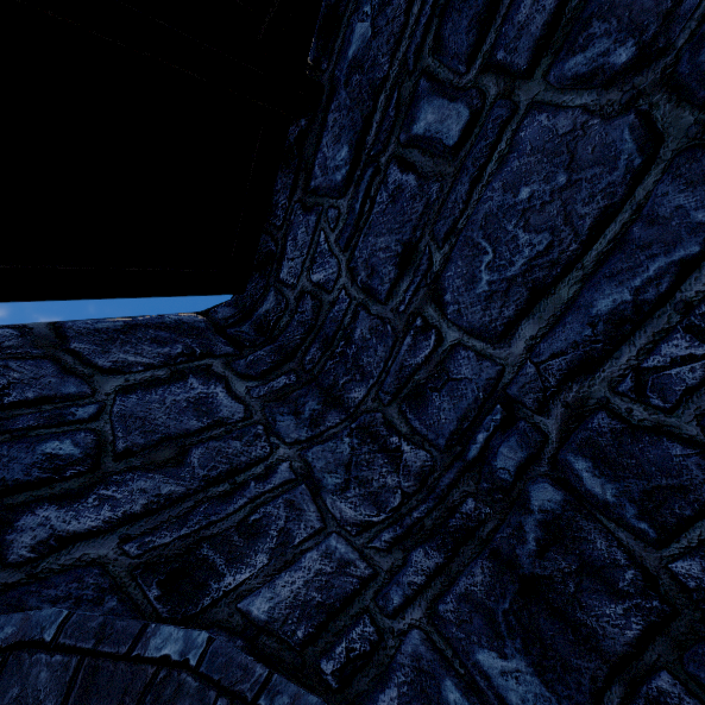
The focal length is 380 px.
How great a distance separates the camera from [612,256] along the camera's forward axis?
1.74m

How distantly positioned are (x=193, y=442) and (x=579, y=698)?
7.68 feet

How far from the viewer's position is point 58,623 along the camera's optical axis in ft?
4.24

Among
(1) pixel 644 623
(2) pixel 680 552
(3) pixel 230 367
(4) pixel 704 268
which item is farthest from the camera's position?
(3) pixel 230 367

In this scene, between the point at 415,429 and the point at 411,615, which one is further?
the point at 415,429

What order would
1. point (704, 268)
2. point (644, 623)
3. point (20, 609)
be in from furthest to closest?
point (644, 623) > point (704, 268) > point (20, 609)

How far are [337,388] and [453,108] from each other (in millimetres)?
1929

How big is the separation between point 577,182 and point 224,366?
2506 mm

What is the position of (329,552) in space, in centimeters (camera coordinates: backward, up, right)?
(-197, -104, -12)

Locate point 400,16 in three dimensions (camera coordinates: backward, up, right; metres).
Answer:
(-2.24, 1.98, 0.28)

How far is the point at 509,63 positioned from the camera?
6.26 ft

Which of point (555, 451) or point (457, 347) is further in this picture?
point (457, 347)

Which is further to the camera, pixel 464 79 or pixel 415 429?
pixel 415 429

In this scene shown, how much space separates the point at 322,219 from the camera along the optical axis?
2.86 m

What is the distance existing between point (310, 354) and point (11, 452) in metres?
1.84

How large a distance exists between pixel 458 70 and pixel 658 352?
1769mm

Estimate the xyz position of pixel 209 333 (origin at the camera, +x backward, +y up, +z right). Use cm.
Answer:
(-321, 16, -120)

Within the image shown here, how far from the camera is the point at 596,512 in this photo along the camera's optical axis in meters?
1.94

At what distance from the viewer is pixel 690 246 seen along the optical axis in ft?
5.15

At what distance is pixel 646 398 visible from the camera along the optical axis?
5.71 ft

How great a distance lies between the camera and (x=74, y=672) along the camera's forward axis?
1208mm

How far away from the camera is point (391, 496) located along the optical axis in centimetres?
240

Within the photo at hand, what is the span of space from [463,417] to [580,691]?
140cm
